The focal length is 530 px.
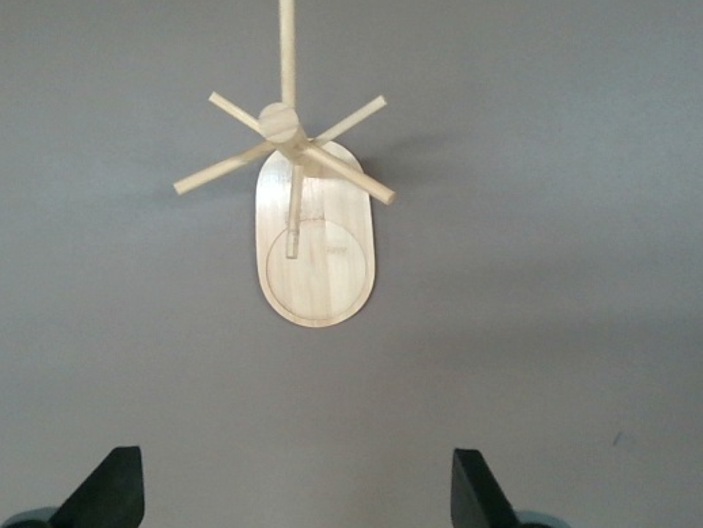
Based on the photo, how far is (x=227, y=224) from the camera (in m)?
0.621

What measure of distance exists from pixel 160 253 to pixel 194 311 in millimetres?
81

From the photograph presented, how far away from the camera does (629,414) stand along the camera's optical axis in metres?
0.646

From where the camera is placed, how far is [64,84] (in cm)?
60.2

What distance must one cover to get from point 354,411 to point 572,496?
0.961 feet

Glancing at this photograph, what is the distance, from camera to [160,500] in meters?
0.651

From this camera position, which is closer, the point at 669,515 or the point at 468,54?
the point at 468,54

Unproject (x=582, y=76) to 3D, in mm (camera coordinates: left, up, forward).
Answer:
(-262, 212, 612)

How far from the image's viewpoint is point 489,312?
2.076 ft

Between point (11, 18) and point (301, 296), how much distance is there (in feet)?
1.522

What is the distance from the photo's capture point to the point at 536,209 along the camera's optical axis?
62.4cm

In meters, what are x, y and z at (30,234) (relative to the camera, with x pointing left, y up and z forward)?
(0.388, 0.036, 0.617)

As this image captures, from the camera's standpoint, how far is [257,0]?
599 millimetres

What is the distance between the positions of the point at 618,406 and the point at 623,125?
33.4 cm

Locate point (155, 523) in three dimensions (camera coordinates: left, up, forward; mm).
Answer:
(253, -335, 654)

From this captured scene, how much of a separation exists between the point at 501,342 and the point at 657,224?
8.92 inches

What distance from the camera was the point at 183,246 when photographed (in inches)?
24.50

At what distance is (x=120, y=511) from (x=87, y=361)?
572 millimetres

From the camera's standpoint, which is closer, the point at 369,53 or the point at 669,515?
the point at 369,53

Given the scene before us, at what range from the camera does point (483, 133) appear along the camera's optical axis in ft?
2.020
